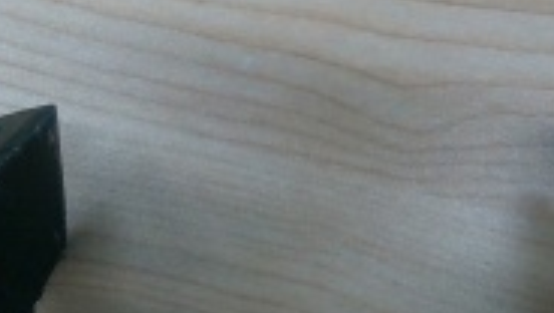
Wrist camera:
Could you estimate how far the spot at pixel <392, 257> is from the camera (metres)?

0.105 metres

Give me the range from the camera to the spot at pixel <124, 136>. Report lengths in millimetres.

112 millimetres

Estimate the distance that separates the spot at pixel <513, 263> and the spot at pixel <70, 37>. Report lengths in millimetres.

85 millimetres

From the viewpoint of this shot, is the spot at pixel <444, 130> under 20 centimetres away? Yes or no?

yes

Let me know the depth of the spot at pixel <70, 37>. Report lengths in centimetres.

11.8 centimetres

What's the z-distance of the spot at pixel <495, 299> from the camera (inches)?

4.1 inches

